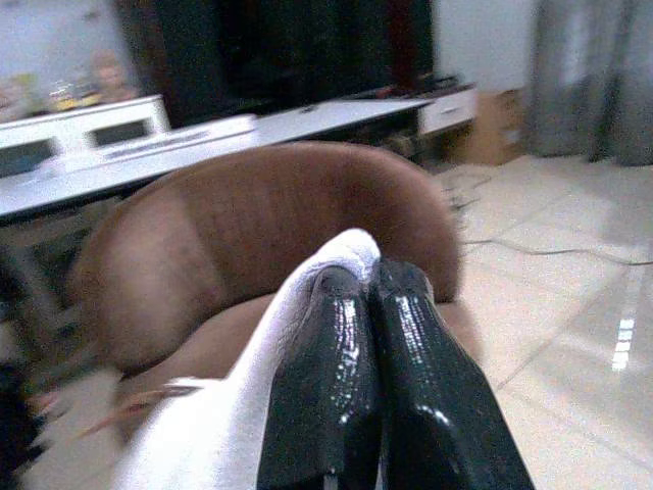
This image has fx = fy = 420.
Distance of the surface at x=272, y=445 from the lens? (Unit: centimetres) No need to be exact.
Looks like 6 cm.

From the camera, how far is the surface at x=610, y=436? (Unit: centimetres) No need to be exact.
Close to 98 cm.

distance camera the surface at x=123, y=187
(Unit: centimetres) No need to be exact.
Its depth is about 106 cm.

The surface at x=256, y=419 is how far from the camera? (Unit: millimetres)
Roughly 98 mm.

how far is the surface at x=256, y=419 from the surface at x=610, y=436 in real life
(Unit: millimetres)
About 1186 mm, straight-line.

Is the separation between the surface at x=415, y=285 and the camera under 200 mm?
yes

